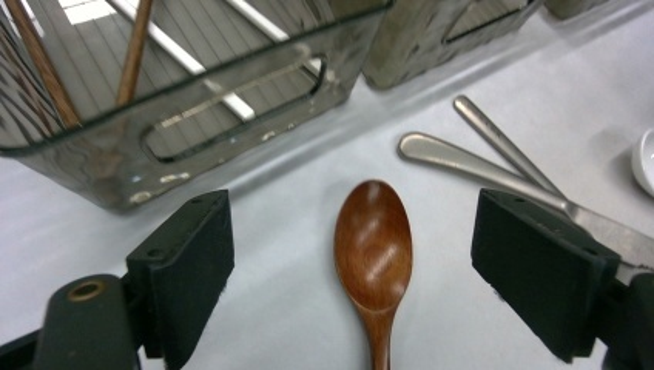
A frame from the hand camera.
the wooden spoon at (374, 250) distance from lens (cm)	16.7
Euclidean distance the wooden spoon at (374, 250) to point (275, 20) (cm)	16.2
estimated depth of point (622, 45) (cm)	27.9
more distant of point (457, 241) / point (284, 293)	point (457, 241)
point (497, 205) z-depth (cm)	8.6
